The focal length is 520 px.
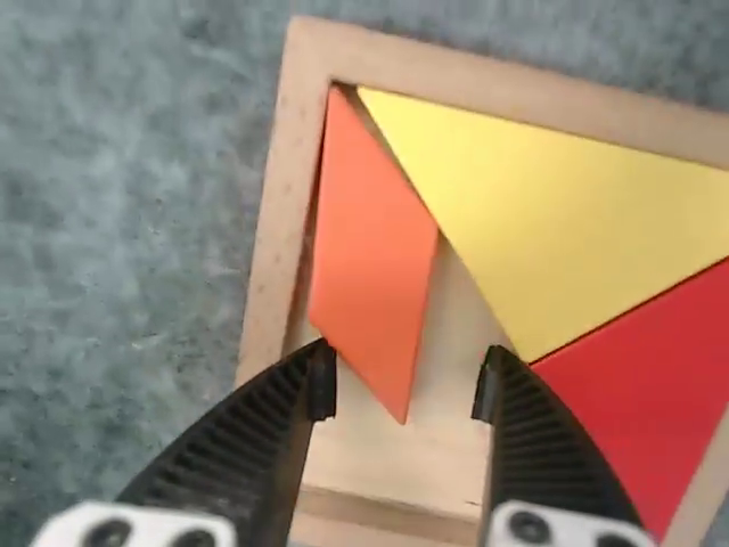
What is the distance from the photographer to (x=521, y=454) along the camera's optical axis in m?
0.088

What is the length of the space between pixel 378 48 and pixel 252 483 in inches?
3.28

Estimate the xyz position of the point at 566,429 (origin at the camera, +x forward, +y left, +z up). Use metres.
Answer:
(0.093, -0.037, -0.029)

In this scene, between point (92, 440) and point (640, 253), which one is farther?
point (92, 440)

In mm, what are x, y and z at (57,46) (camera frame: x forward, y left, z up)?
(116, 68, 50)

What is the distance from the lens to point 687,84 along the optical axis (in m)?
0.105

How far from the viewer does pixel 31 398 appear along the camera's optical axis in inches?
5.27

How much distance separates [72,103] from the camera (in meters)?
0.119

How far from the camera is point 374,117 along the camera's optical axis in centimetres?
10.7

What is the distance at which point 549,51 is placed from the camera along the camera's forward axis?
10.5 cm

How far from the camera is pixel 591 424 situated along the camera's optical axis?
0.116 metres

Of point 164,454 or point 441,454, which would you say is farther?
point 441,454

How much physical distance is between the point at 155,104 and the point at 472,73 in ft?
0.229

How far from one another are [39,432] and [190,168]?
82mm

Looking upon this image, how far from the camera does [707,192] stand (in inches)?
4.04

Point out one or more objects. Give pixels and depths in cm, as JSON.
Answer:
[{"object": "red triangle", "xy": [638, 388], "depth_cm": 11.3}, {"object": "orange parallelogram", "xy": [365, 251], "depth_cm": 11.5}, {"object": "square wooden tray", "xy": [275, 228], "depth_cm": 11.6}, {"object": "yellow triangle", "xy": [548, 205], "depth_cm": 10.7}]

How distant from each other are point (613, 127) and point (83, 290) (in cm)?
12.5
